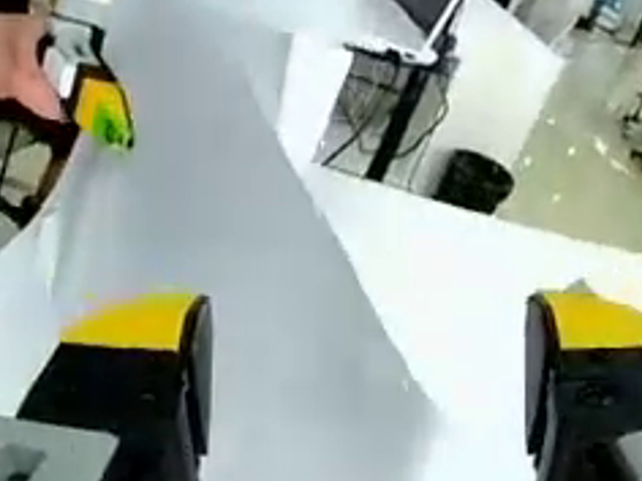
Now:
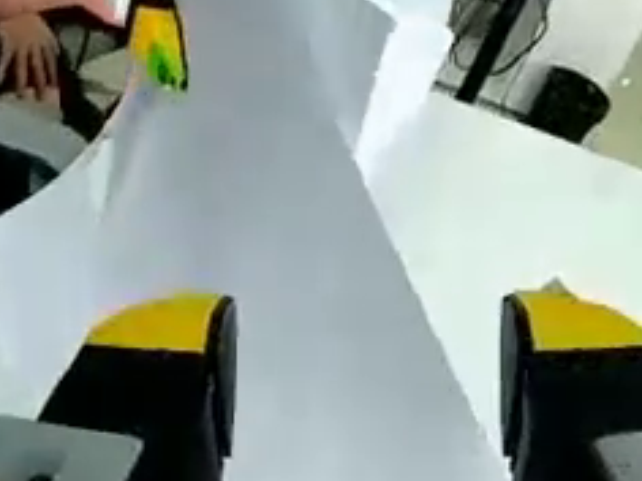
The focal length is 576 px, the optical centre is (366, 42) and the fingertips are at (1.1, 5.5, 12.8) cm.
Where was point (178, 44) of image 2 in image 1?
[123, 109]
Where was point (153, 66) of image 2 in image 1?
[100, 128]
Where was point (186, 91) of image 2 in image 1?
[132, 150]
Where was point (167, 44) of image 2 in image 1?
[113, 109]
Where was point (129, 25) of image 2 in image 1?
[73, 99]
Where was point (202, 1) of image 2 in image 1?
[146, 71]
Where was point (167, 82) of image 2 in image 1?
[114, 141]
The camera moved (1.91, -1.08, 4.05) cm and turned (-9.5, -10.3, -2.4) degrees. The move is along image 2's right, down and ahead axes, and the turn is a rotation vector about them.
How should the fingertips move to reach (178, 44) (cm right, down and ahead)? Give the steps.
Same point in image 1: (123, 109)
Lens distortion: too large to triangulate
Depth ≈ 27.7 cm
Right of the camera ≈ -9.4 cm
Down from the camera ≈ 0.1 cm
From the fingertips = (right, down, depth) - fingertips = (-9.4, 0.1, 27.7) - (1.1, 5.5, 12.8) = (-10.5, -5.4, 14.9) cm
Between the fingers? no
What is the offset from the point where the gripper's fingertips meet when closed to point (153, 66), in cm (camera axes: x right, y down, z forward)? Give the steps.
Same point in image 1: (100, 128)
Lens distortion: too large to triangulate
Depth ≈ 27.9 cm
Right of the camera ≈ -10.8 cm
Down from the camera ≈ 1.2 cm
From the fingertips = (right, down, depth) - fingertips = (-10.8, 1.2, 27.9) - (1.1, 5.5, 12.8) = (-11.9, -4.3, 15.1) cm
Between the fingers? no
